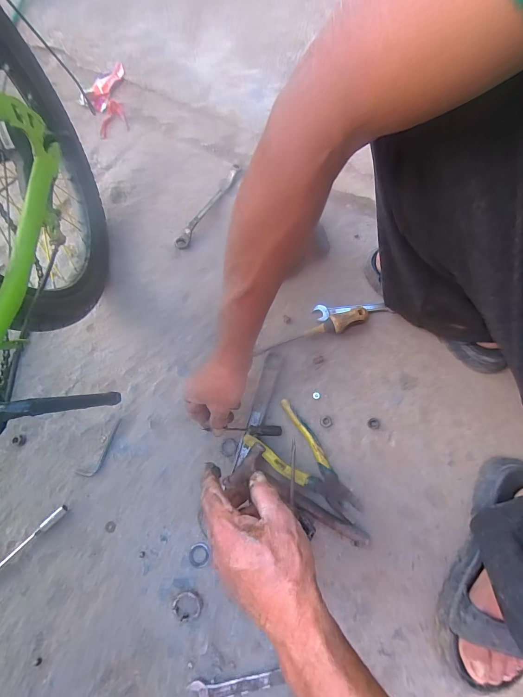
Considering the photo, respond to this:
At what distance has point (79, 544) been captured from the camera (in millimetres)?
452

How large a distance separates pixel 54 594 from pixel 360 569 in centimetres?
43.1

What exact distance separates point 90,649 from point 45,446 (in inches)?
11.12

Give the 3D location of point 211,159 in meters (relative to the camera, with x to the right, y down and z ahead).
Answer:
(-0.110, -0.412, 0.687)

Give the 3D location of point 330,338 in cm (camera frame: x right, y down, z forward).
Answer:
(12.2, -1.8, 55.6)

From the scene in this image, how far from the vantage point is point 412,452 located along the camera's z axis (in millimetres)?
500

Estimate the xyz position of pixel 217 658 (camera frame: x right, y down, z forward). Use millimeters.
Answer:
(-59, 411, 417)

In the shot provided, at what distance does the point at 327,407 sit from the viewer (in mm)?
520

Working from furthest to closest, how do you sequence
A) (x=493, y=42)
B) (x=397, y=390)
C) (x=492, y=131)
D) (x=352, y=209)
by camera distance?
(x=352, y=209) → (x=397, y=390) → (x=492, y=131) → (x=493, y=42)

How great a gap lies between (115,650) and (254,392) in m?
0.39

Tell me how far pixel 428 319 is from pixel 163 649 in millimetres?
605

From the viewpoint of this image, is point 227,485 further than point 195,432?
No

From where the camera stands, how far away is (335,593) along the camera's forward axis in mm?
446

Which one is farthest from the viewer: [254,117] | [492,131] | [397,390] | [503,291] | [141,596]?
[254,117]

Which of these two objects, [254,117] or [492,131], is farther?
[254,117]

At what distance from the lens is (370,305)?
576 mm

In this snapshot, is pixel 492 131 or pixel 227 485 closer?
pixel 492 131

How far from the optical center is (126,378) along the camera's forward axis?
0.53 metres

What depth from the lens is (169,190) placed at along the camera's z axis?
65.8 cm

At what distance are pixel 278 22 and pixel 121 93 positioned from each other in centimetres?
38.5

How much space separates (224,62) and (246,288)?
706 millimetres

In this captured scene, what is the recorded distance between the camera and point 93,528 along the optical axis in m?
0.46

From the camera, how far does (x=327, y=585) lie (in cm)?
44.7
